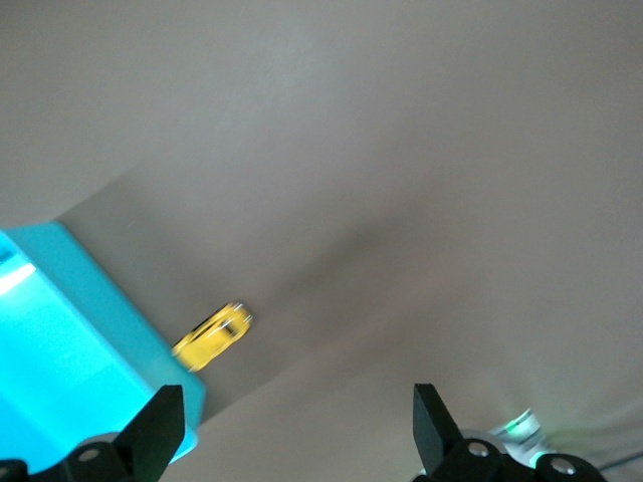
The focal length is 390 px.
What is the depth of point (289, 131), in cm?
47.0
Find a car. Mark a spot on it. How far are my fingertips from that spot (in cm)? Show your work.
Where the fingertips would meet: at (300, 392), depth ≈ 16.4 cm
Car: at (213, 336), depth ≈ 51.2 cm
Ahead = object depth - fingertip depth = 51.2 - 16.4 = 34.8 cm
Right of the fingertips ≈ -13.6 cm
Down from the fingertips ≈ 5.8 cm
Total distance = √(ahead² + right² + down²) = √(34.8² + (-13.6)² + 5.8²) = 37.8 cm
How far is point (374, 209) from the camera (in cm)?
50.4
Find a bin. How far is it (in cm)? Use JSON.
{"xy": [80, 301], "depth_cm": 41.4}
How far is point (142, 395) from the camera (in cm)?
54.4
